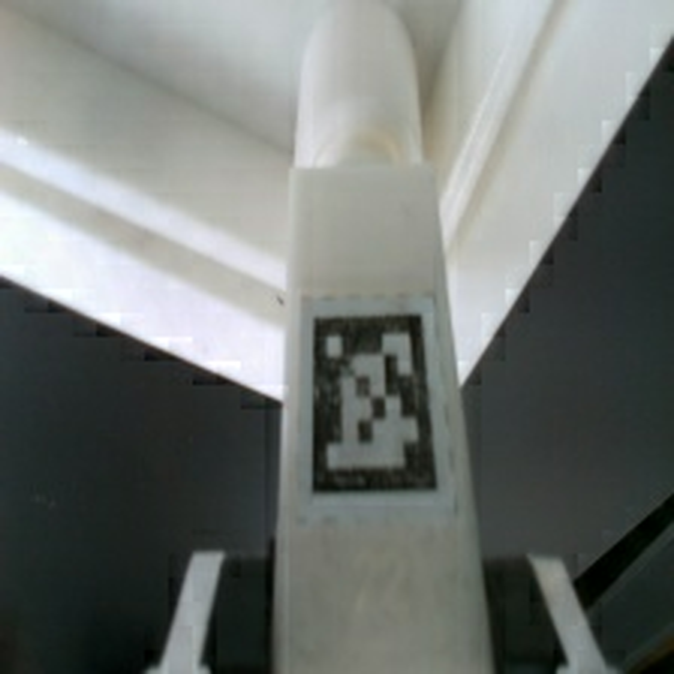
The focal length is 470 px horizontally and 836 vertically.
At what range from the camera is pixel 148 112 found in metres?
0.129

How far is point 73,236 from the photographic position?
0.123 metres

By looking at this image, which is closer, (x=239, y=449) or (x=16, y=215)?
(x=16, y=215)

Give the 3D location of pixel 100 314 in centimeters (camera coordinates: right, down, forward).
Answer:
(-6.8, -0.3, 13.5)

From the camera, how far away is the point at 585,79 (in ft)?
0.338

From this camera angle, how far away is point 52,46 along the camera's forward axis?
125 mm

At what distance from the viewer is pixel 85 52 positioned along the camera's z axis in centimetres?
12.8

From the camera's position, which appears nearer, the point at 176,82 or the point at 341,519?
the point at 341,519

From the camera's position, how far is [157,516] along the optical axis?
252 mm

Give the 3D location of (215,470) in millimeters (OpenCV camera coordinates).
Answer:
(-61, 38, 230)

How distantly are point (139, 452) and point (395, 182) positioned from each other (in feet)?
0.588

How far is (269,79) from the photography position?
134mm

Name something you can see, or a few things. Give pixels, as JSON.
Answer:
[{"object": "leg", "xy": [374, 362]}]

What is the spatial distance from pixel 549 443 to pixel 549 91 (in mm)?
132

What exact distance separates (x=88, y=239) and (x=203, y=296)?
29 millimetres

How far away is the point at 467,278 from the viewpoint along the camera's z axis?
13.1 centimetres

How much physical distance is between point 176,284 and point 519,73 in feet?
0.298

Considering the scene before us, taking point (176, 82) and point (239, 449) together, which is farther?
point (239, 449)
